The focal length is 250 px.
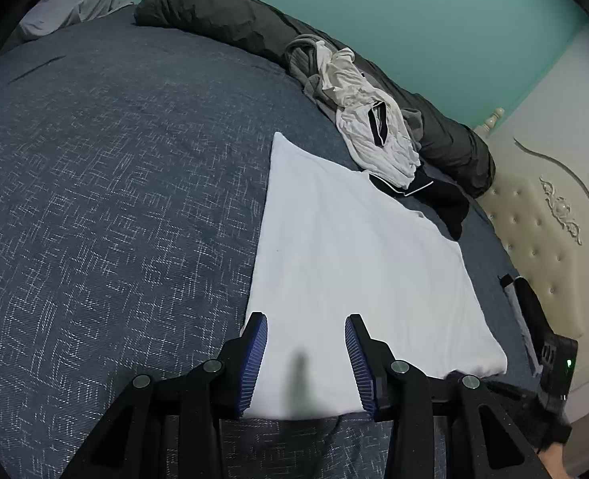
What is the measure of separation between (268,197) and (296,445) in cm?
21.8

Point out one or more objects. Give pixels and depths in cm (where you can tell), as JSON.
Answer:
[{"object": "flat white rectangular cloth garment", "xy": [360, 269], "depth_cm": 25.3}, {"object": "dark blue woven bedspread", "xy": [117, 204], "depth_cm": 15.4}, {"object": "dark grey rolled duvet", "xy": [233, 19]}, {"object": "cream tufted headboard", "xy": [544, 220]}]

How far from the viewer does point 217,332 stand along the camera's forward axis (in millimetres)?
150

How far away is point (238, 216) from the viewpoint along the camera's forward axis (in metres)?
0.216

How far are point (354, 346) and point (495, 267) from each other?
0.882 meters

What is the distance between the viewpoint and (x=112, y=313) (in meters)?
0.116

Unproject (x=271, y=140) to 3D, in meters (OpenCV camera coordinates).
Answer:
(-0.034, -0.140, 0.329)

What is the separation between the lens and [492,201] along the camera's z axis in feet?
3.008

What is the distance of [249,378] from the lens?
7.9 centimetres

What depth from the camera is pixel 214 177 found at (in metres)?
0.226

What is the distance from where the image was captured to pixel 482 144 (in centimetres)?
90.9

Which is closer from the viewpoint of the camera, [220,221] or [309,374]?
[309,374]

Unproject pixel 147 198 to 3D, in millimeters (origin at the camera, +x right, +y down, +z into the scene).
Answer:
(-119, -34, 172)

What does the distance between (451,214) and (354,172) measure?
0.389 meters

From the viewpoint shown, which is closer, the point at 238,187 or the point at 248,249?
the point at 248,249

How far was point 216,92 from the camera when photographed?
0.346 meters

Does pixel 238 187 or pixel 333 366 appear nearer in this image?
pixel 333 366

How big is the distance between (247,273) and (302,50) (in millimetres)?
722
